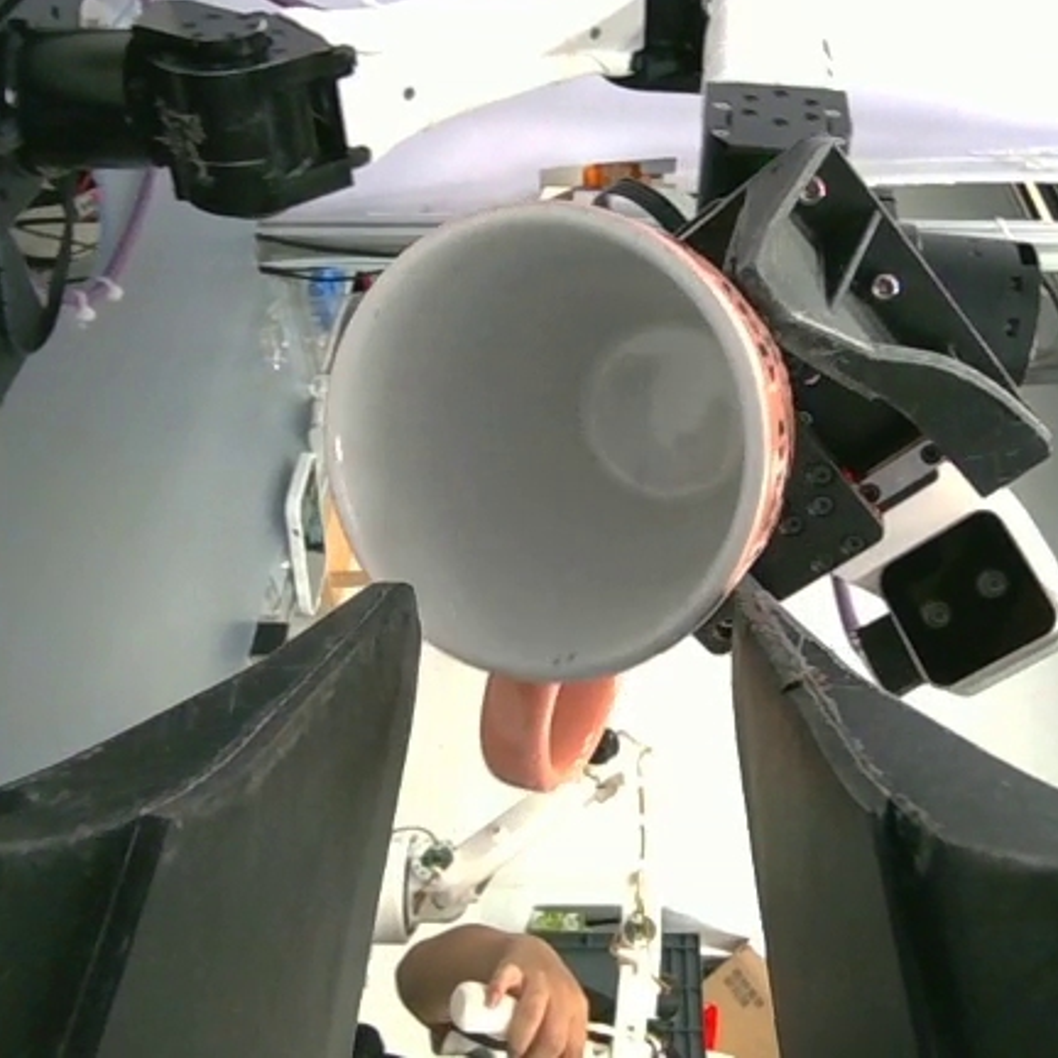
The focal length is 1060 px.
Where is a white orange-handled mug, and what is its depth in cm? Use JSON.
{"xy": [559, 402], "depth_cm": 16.6}
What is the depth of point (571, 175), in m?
0.885
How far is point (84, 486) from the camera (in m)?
0.562
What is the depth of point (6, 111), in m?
0.465
